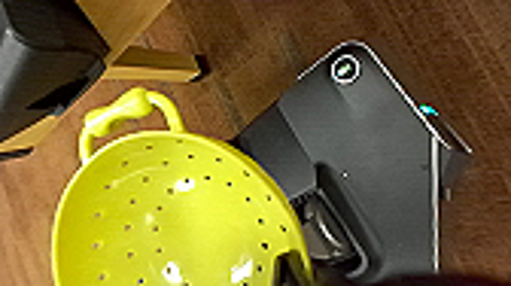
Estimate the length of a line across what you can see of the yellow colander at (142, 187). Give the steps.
Physical span ≈ 11.3 cm
Endpoints: (68, 187), (278, 187)
Apparent span = 278 - 68 = 210 px
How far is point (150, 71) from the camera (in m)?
0.868
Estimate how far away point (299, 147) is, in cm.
66.4
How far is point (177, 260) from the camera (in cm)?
16.4
